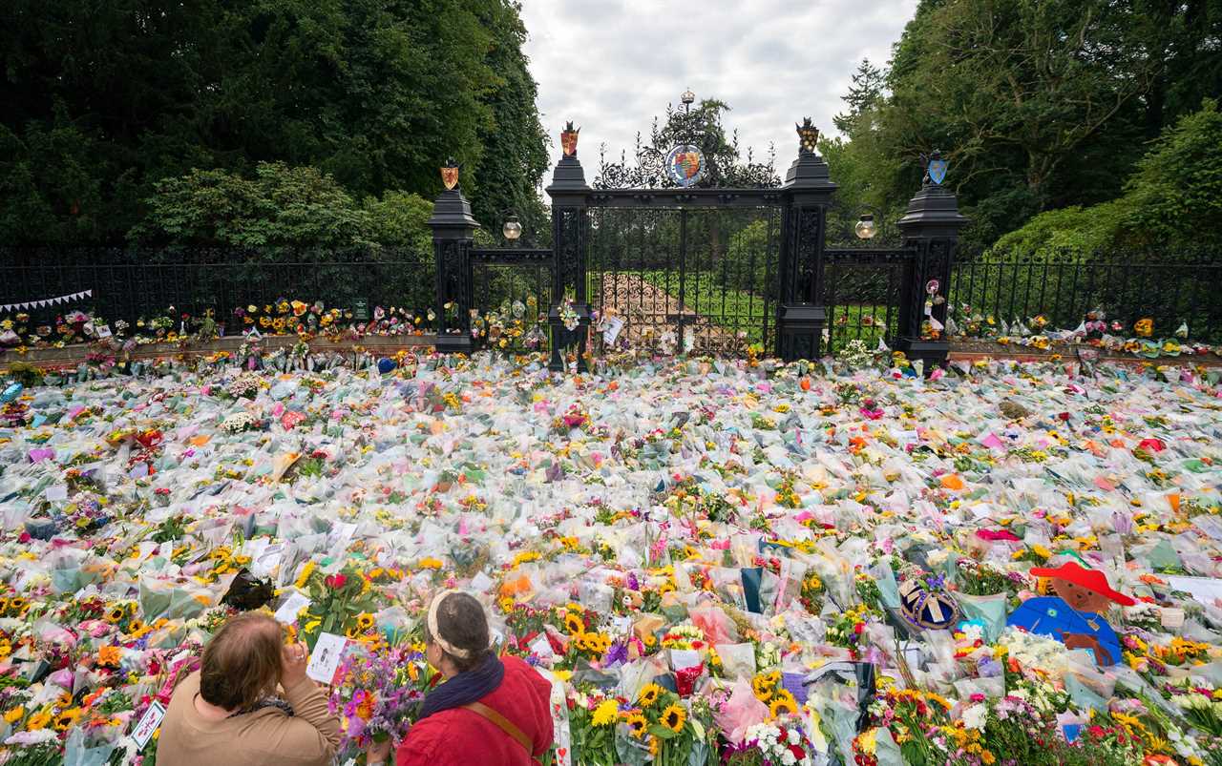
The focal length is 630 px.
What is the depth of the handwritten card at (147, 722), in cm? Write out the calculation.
Opposite edges: (163, 704), (135, 745)
Real size ≈ 19.1 cm
Size in pixels = √((163 - 135)² + (745 - 704)²) = 50 px
Depth = focal length · real size / size in pixels = 630 · 19.1 / 50 = 240.7 cm
